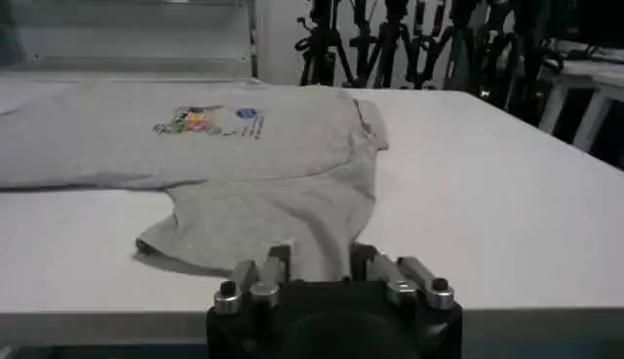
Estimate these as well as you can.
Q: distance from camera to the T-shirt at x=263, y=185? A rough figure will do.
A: ~324 millimetres.
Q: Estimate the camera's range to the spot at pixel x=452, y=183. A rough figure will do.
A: ~342 millimetres.
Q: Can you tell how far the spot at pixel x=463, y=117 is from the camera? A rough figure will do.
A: ~560 millimetres.
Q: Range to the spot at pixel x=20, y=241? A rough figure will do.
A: ~239 millimetres.
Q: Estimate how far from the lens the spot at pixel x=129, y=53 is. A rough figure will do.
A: ~1294 millimetres.
